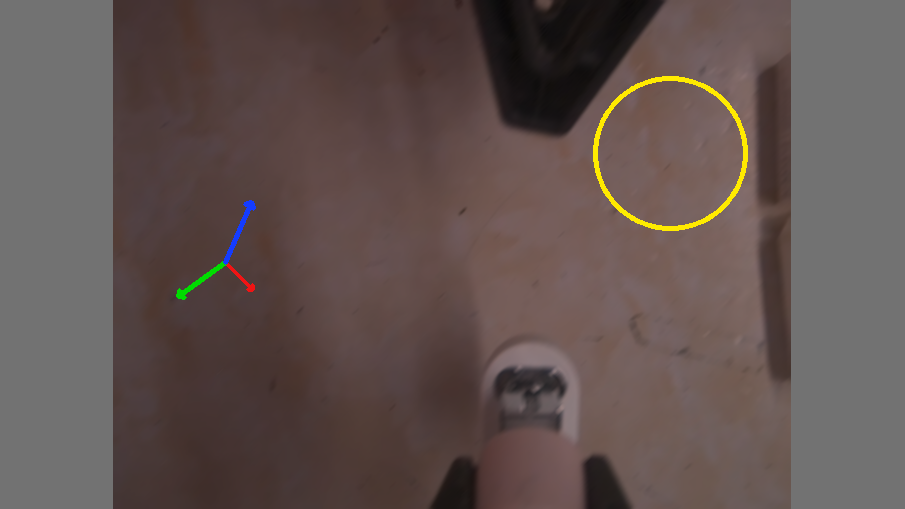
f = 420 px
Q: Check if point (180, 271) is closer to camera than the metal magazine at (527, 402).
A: no
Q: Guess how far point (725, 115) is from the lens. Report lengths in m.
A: 0.156 meters
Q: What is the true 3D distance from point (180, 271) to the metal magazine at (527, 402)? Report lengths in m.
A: 0.178 meters
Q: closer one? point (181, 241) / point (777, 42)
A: point (777, 42)
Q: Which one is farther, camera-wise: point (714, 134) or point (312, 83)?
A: point (312, 83)
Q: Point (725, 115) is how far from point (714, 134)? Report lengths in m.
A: 0.008 meters
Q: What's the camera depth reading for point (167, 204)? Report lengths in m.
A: 0.216 meters
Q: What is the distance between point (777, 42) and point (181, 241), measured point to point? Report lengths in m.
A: 0.269 meters
